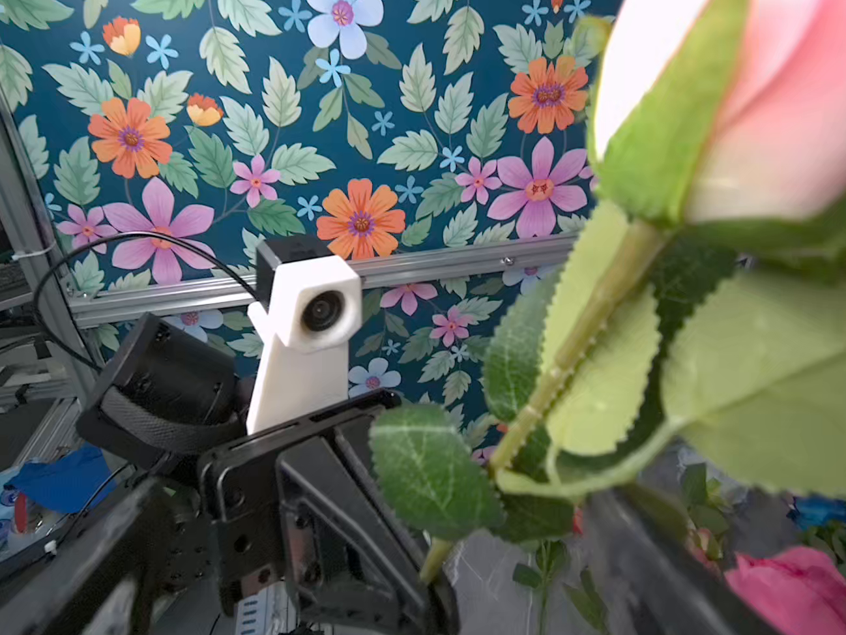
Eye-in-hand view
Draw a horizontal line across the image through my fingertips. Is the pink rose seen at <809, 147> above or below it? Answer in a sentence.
In the image, the pink rose seen at <809, 147> is above the fingertips.
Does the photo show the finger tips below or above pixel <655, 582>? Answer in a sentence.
In the photo, the finger tips are above pixel <655, 582>.
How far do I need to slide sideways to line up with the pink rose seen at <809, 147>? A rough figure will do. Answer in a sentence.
To be in line with the pink rose seen at <809, 147>, the fingertips should slide 2 in right.
